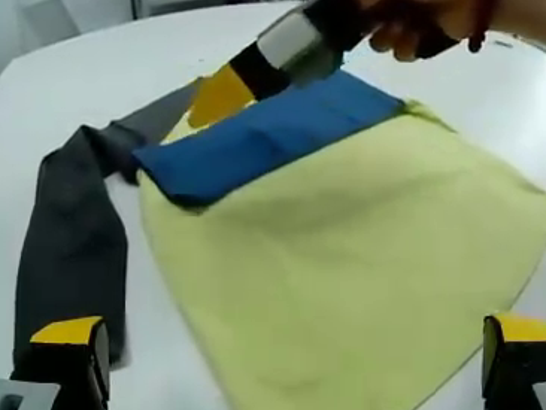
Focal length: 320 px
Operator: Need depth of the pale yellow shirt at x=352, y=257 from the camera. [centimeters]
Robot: 21.1 centimeters.
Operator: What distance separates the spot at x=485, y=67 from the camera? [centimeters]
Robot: 60.2 centimeters.
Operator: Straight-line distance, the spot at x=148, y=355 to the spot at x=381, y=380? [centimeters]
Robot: 13.1 centimeters.
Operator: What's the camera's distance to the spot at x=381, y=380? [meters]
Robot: 0.149 meters.
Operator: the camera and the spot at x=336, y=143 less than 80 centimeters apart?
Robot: Yes.
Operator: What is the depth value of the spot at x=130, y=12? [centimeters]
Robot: 201.0 centimeters.
